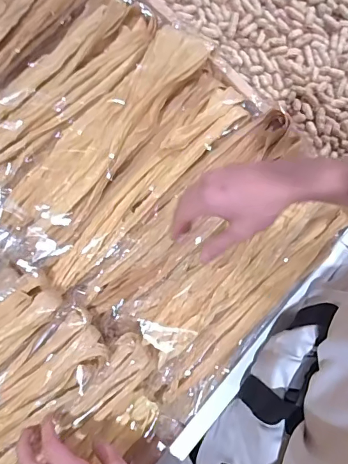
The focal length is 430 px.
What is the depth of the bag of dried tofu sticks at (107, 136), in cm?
53.9
